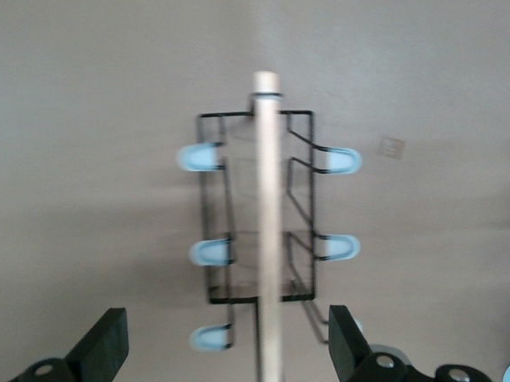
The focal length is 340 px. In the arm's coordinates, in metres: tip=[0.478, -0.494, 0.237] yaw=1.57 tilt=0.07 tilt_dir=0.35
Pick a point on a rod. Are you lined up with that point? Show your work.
Rod: at (266, 234)
Going straight down, the gripper lands at: (238, 205)
Gap right in the image ≈ 0.023 m
Gap up in the image ≈ 0.017 m (measured in the arm's xy plane; from this camera angle, the point appears below the landing spot)
Image right, in the arm's axes = (cos(yaw), sin(yaw)) = (cos(1.57), sin(1.57)) = (0.001, 1.000)
Image up, in the arm's axes = (-sin(yaw), cos(yaw)) = (-1.000, 0.001)
Move = gap right × image right + gap up × image up = 0.023 × (0.001, 1.000) + 0.017 × (-1.000, 0.001) = (-0.017, 0.023) m
Goal = tip + move = (0.478, -0.494) + (-0.017, 0.023) = (0.461, -0.471) m
Length of the move = √((-0.017)² + 0.023²) = 0.029 m
Lined up (within 0.02 m)? 0.029 ≥ 0.02, so no
